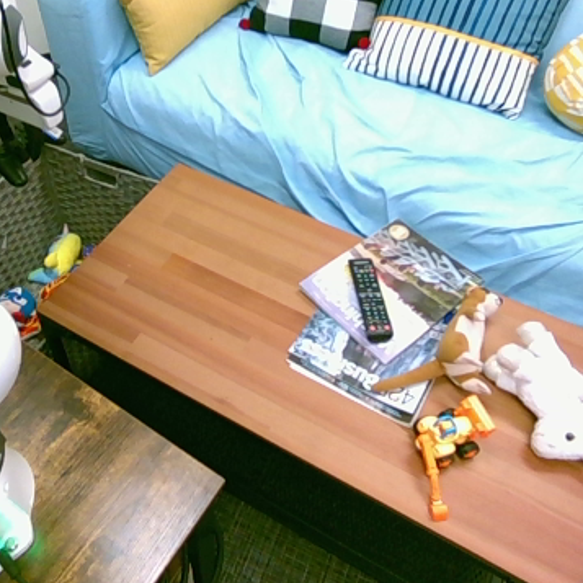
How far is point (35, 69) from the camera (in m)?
1.04
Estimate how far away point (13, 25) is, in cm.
93.0
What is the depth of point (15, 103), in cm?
109.2
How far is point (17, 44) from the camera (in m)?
0.93
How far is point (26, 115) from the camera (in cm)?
109.6
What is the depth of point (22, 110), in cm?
109.4
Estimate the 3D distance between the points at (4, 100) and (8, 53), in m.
0.19
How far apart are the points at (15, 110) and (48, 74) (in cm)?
9.5
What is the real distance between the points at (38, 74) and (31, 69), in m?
0.01
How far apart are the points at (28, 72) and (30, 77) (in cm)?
1.0
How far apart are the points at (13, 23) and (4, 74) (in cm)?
7.2
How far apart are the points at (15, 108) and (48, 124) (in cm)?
6.7
